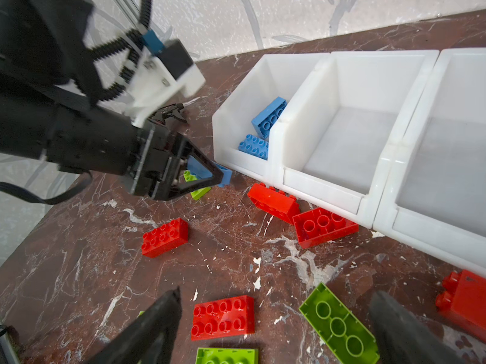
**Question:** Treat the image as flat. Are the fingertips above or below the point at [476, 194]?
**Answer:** The fingertips appear below the point at [476, 194] in the image.

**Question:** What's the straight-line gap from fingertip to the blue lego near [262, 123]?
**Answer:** It measures 28.1 centimeters.

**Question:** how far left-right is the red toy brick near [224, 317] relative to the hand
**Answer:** Best guess: 4.7 centimeters left.

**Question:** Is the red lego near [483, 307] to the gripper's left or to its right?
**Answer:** From what I can see, right.

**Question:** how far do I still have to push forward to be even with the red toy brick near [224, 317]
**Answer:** That'd be 6.9 centimeters.

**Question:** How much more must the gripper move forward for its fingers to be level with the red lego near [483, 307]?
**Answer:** 2.7 centimeters in the pointing direction.

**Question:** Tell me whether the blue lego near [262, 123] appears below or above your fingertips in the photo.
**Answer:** The blue lego near [262, 123] appears above the fingertips in the photo.

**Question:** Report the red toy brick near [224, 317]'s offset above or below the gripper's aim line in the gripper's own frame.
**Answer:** Just 12.2 centimeters down.

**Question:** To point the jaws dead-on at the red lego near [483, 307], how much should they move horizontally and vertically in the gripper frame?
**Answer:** Move the gripper 14.7 centimeters right and 4.8 centimeters down.

